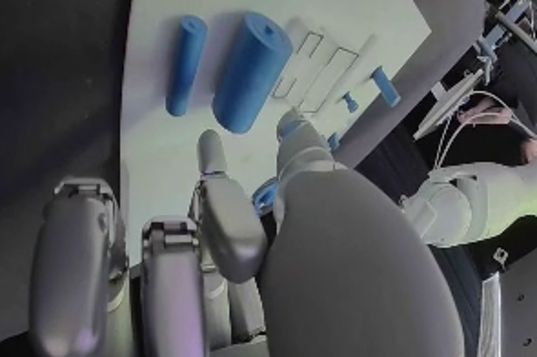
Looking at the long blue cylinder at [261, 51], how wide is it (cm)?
Around 3.0 centimetres
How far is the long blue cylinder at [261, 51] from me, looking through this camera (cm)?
Around 12.3 centimetres
